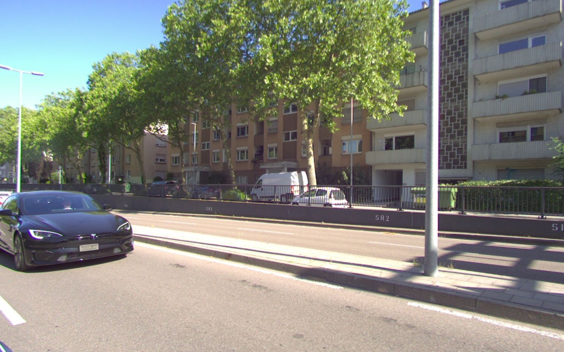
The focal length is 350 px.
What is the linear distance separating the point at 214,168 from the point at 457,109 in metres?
28.6

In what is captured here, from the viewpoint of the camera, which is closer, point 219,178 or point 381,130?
point 381,130

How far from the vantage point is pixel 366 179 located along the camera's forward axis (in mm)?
29173

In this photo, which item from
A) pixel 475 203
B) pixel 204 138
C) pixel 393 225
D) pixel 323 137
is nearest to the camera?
pixel 393 225

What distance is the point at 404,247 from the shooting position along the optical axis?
9.51 metres

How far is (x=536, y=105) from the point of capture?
68.1 ft

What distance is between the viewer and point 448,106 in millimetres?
25474

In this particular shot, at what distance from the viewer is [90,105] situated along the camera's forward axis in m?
40.1

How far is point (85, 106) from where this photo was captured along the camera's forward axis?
4118 cm

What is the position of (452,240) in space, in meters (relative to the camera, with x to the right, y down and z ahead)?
(5.70, 2.10, 11.61)

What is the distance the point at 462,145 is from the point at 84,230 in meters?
24.4

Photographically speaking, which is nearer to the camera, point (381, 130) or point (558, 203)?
point (558, 203)

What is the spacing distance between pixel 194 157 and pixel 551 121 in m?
35.5

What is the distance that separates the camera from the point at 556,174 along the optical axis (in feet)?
69.2

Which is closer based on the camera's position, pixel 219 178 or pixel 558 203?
pixel 558 203

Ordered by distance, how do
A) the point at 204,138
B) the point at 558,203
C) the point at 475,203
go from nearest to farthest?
the point at 558,203
the point at 475,203
the point at 204,138

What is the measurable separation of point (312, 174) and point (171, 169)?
101 feet

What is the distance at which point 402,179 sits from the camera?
2759cm

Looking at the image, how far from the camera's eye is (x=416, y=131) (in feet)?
88.7

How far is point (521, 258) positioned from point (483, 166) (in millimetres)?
18120

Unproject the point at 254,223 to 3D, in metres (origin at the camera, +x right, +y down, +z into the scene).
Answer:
(-1.43, 2.48, 18.86)

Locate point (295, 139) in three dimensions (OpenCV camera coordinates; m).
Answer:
(1.46, -3.79, 38.54)

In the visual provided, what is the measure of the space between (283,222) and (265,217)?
153cm
